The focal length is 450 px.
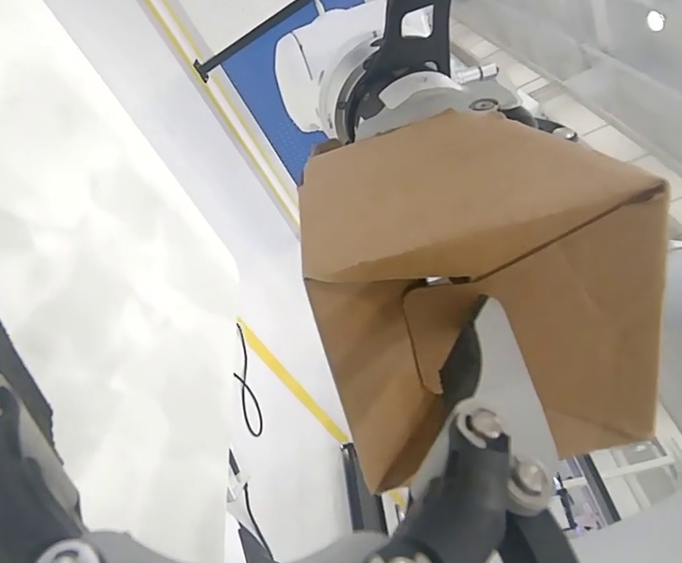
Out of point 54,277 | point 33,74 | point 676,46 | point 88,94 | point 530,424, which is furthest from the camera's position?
point 676,46

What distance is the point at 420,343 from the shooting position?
0.127 m

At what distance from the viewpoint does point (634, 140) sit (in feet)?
17.321

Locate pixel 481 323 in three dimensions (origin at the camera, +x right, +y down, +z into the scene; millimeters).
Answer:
(33, 10, 115)

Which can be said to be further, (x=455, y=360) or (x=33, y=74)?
(x=33, y=74)

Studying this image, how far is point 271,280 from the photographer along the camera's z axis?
2.596m

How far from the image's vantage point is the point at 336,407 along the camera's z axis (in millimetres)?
2723

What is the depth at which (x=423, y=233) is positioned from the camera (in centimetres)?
11.3

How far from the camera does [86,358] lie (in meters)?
0.304

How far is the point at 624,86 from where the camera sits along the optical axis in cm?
516.2

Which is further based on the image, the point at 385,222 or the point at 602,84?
the point at 602,84

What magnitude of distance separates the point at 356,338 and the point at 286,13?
3.024 metres

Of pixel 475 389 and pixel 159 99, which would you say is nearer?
pixel 475 389

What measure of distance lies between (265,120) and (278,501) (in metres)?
2.458

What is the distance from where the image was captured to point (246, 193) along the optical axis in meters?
2.757

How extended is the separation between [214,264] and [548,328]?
0.515m

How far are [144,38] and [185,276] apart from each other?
90.91 inches

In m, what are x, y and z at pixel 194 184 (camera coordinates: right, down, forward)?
(-0.707, -0.478, 2.098)

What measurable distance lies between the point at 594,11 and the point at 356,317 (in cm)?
622.8

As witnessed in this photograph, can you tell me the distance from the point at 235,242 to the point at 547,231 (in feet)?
7.438

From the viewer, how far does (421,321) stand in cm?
12.4

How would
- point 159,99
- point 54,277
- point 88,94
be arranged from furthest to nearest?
point 159,99, point 88,94, point 54,277

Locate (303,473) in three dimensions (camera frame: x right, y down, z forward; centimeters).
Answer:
(-16.2, 85.2, 199.9)
